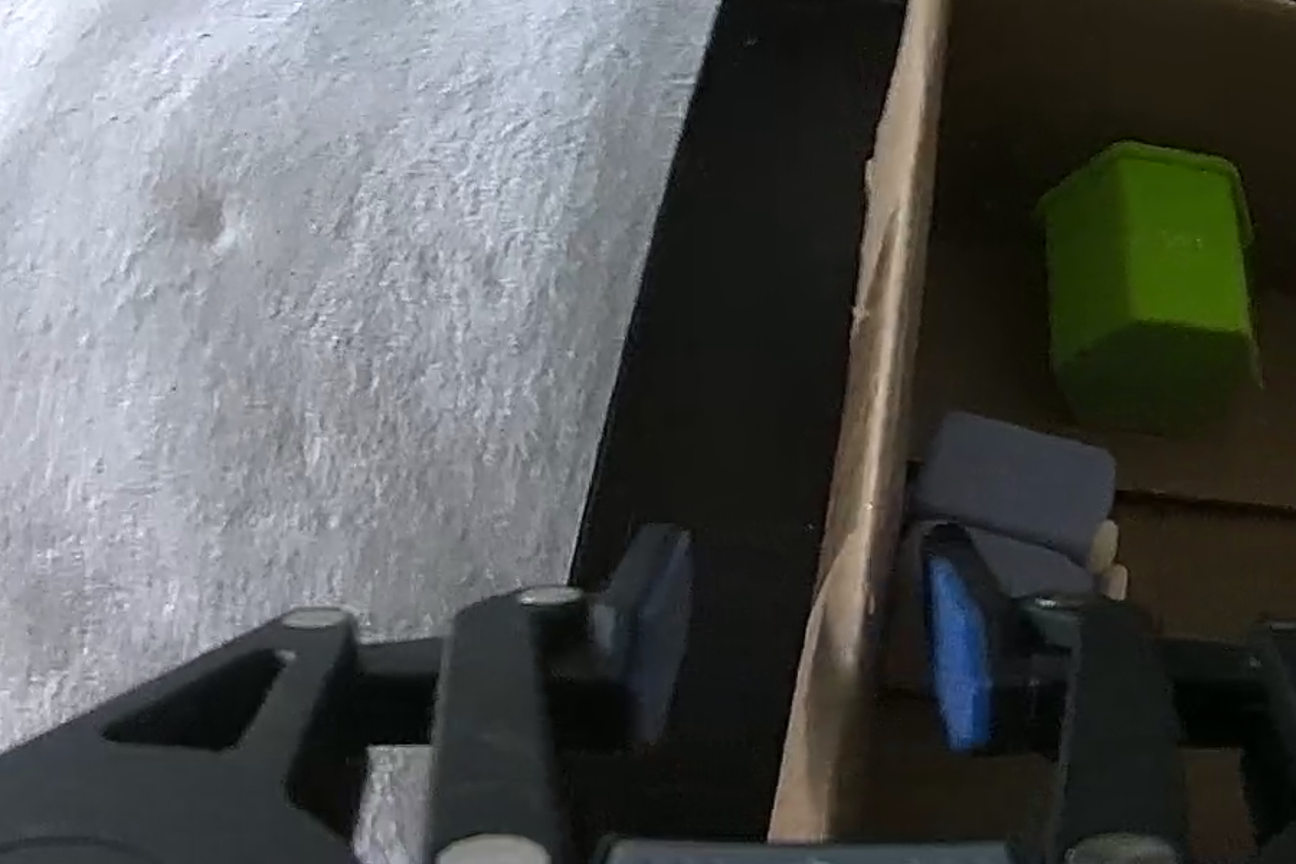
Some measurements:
The cardboard box at (893, 343) and the green tub at (1154, 300) are 82 millimetres apart.
Tip to tip, the green tub measures about 66 millimetres.
In this photo, of the grey block and the cardboard box, the one closer to the camera is the cardboard box.
